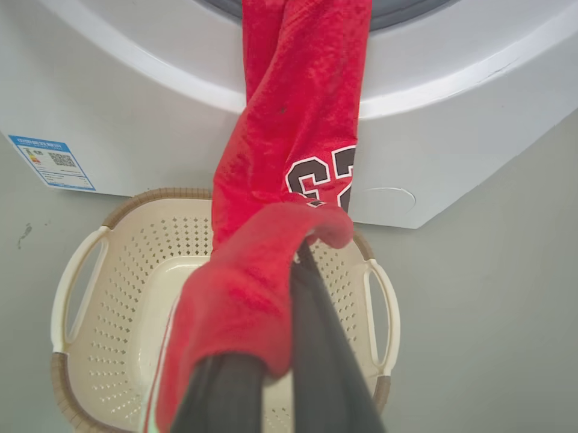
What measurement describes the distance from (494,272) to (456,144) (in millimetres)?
350

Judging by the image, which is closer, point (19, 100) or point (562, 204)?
point (19, 100)

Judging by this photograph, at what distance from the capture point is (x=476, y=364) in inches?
18.48

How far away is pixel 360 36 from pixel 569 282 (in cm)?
67.0

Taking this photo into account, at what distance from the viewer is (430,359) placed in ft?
1.51

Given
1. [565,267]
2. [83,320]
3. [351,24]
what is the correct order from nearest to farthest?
1. [351,24]
2. [83,320]
3. [565,267]

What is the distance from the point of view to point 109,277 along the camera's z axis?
323mm

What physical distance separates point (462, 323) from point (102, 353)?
1.724 ft

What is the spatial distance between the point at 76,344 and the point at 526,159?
956 millimetres

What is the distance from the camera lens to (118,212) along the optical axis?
0.31m

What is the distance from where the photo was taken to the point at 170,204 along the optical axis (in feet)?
1.14

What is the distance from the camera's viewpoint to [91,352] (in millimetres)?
290

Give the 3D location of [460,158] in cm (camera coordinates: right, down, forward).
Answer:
(21.0, -7.1, 36.2)

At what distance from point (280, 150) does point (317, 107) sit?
0.06 m

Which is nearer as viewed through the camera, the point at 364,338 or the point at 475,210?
the point at 364,338

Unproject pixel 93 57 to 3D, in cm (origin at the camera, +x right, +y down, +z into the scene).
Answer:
(-17.4, -14.1, 25.0)

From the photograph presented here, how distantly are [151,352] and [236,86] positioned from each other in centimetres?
34.8

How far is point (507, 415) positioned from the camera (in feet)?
1.44

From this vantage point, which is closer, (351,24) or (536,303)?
(351,24)

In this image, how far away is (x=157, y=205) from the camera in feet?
1.13

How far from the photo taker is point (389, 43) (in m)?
0.26

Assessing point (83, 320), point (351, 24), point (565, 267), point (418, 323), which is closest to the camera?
point (351, 24)

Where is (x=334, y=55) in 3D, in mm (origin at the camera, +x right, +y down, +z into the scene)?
(37, -131, 236)
